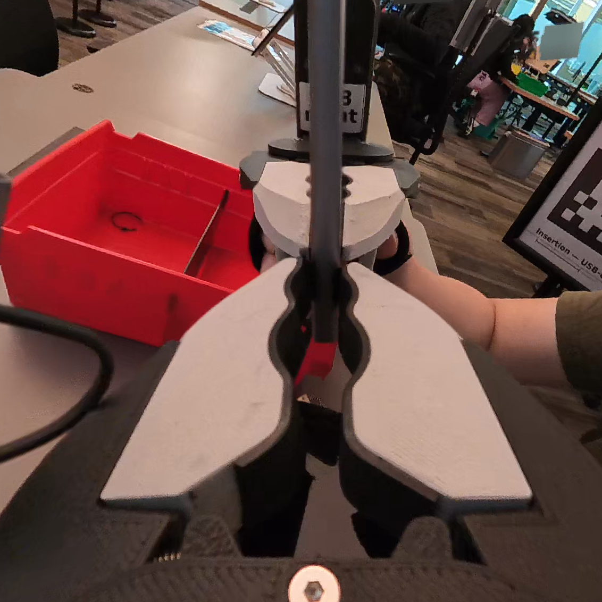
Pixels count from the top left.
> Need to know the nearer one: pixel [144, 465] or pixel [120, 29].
Pixel [144, 465].
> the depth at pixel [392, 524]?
72 millimetres.
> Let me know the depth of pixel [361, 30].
224 millimetres.
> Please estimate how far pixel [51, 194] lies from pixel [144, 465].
408 millimetres.
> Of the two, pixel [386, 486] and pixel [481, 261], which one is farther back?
Pixel [481, 261].
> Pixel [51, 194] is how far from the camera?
404 millimetres.
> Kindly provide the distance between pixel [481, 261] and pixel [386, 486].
2646 millimetres.
